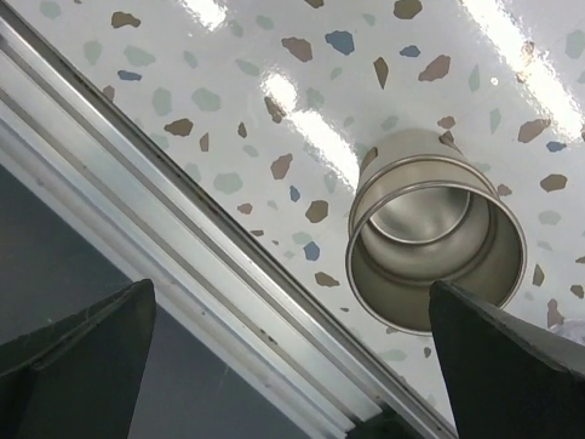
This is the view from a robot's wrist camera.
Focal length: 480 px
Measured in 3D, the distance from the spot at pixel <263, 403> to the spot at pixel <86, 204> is 222 mm.
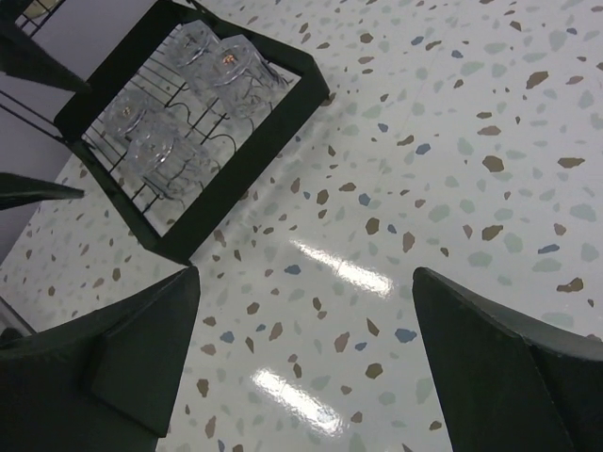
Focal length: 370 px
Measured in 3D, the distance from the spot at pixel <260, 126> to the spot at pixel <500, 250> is 267 mm.
